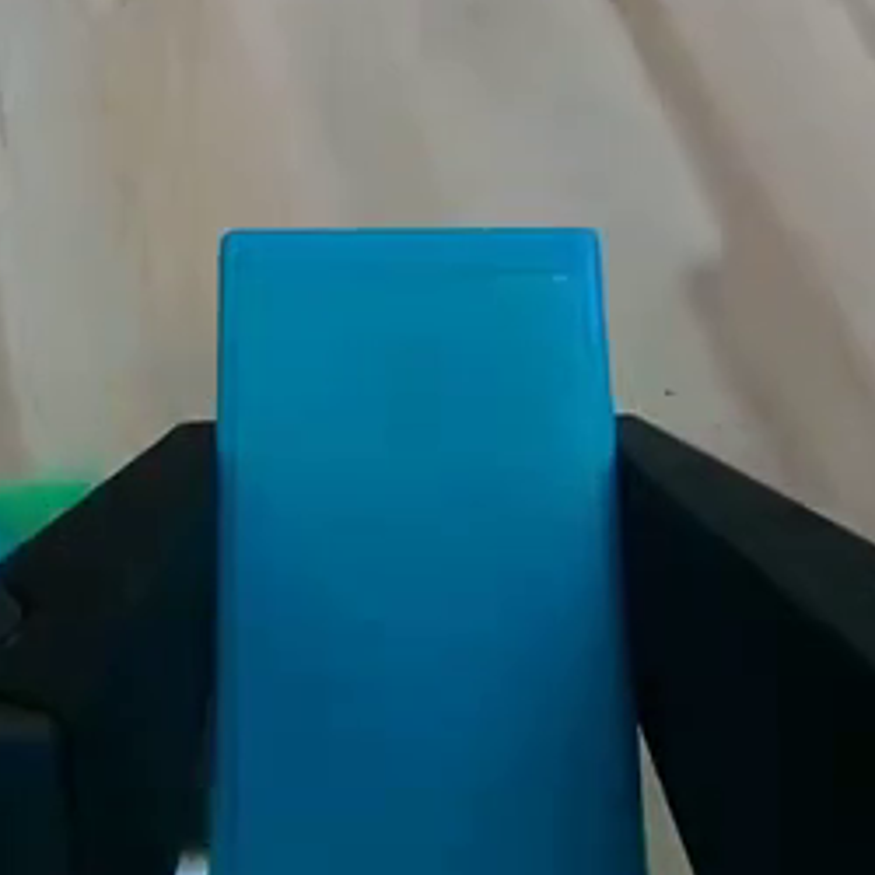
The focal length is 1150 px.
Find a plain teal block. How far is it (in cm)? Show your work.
Position in the image: (414, 540)
Edge pixels: (218, 577), (617, 577)
Size in the image = 617 - 218 = 399 px
Real size ~ 3.2 cm
Distance from the camera = focal length * real size / size in the image = 1150 * 3.2 / 399 = 9.2 cm
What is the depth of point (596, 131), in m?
0.28
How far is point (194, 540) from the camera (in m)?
0.09
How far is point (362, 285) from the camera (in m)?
0.10
